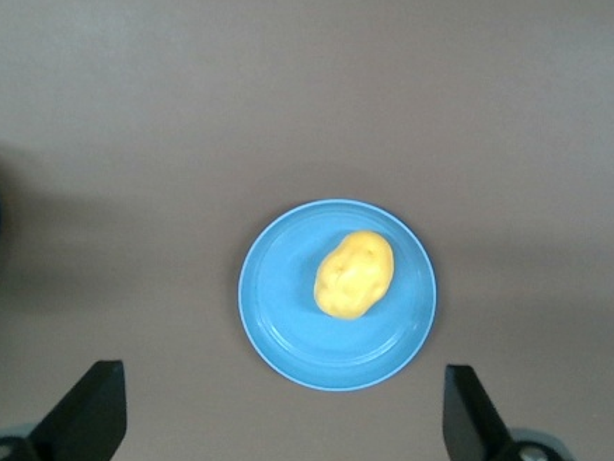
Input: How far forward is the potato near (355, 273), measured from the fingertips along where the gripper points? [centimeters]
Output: 34.6 centimeters
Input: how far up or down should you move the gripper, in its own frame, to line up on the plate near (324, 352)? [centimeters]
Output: 16.9 centimeters down
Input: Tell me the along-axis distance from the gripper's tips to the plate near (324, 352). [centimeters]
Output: 38.9 centimeters
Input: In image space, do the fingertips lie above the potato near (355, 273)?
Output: no
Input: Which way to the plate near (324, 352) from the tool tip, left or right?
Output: right
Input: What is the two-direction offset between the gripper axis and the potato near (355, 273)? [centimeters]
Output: 4.2 centimeters right and 7.1 centimeters down
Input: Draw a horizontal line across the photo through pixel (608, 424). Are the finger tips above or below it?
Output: above
